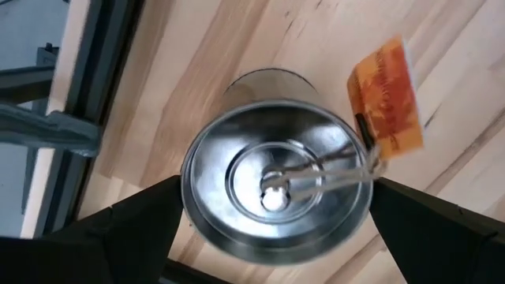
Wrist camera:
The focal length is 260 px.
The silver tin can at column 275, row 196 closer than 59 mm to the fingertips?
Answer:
Yes.
